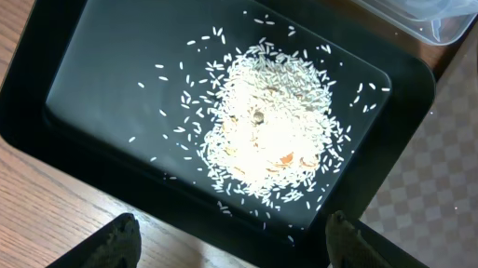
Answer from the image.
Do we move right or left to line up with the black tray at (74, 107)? left
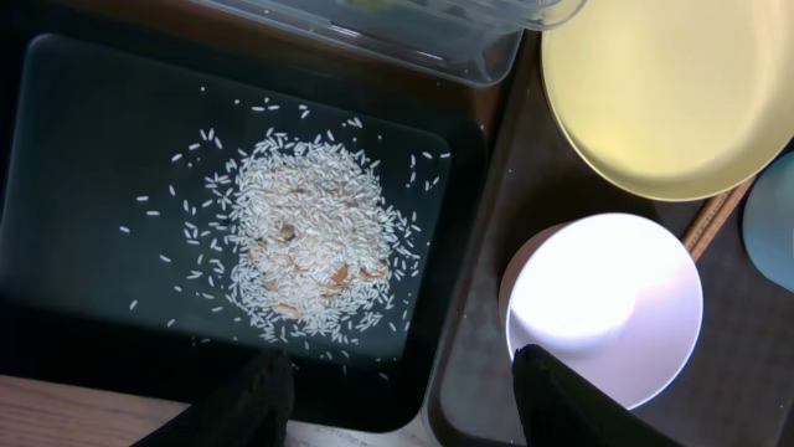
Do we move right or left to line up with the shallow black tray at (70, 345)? left
